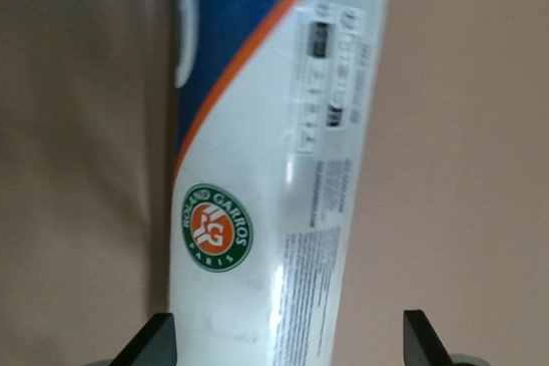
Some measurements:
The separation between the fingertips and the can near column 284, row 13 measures 12 cm.
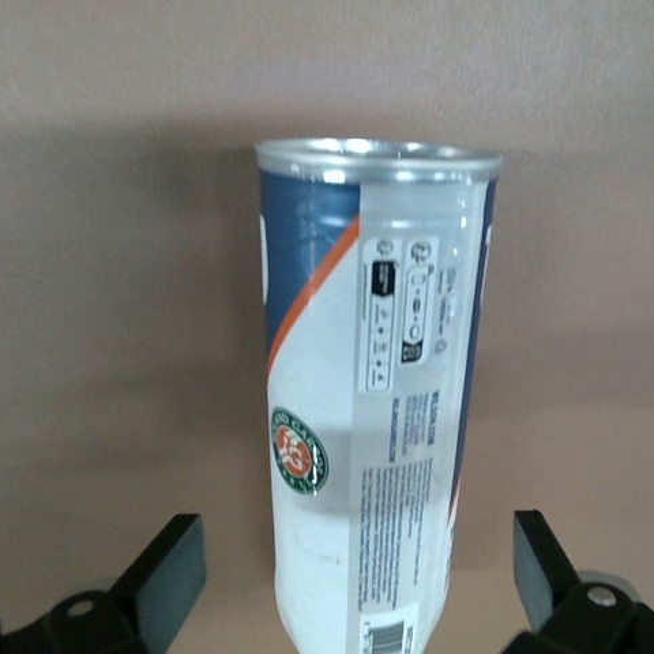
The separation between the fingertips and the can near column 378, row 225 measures 9 cm.
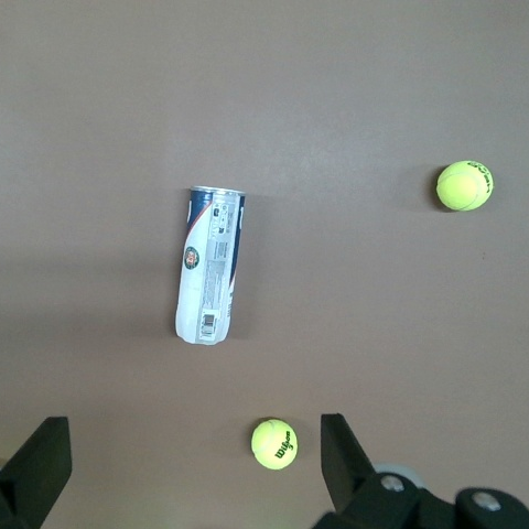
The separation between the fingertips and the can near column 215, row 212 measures 40 cm.
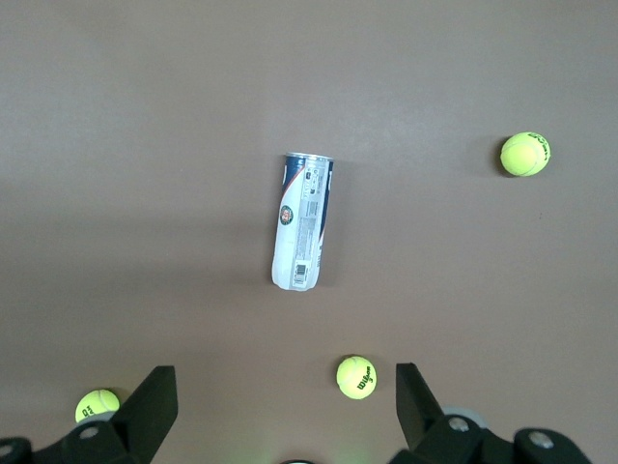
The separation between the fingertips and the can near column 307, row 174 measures 41 cm.
